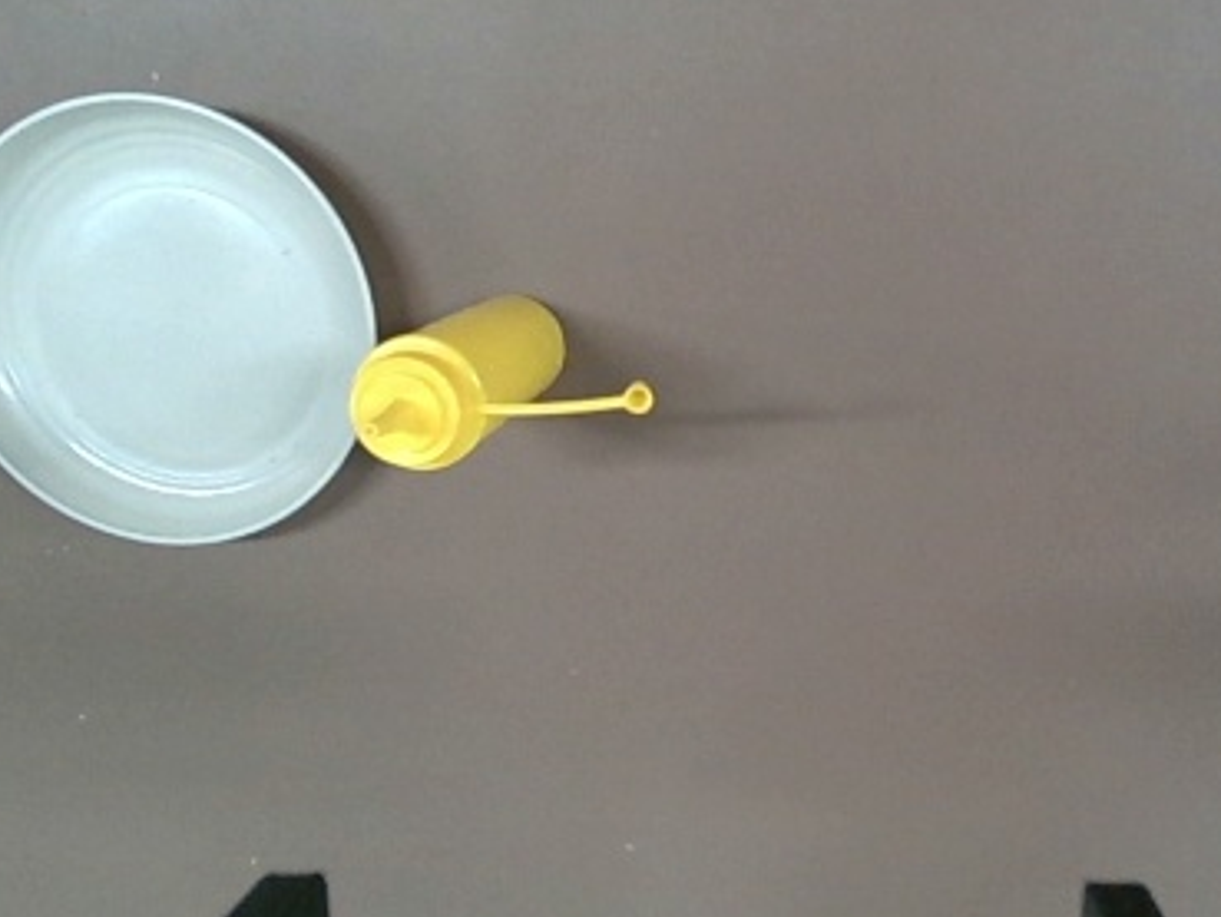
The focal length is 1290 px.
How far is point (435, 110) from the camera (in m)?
0.555
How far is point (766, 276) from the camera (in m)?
0.567
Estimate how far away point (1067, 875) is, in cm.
63.4
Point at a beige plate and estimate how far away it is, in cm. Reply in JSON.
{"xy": [150, 316], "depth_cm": 57.5}
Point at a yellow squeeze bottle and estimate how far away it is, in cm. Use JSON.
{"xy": [451, 395], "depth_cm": 43.3}
